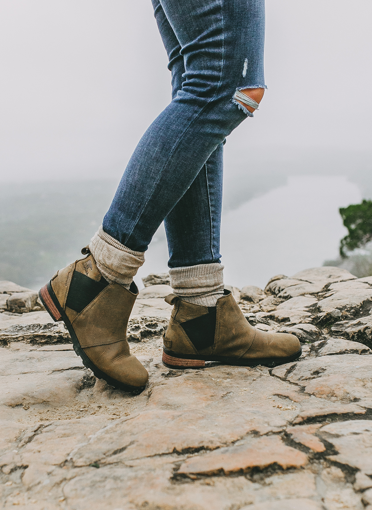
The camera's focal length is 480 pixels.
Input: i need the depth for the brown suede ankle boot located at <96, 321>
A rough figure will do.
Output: 88 centimeters
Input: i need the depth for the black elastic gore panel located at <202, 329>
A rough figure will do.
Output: 97 centimeters
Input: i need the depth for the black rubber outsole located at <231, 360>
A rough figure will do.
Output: 100 centimeters
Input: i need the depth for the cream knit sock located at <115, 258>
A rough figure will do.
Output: 83 centimeters
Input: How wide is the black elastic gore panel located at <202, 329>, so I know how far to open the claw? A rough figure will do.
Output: 7 centimeters
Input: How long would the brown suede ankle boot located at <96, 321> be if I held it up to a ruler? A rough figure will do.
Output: 26 centimeters
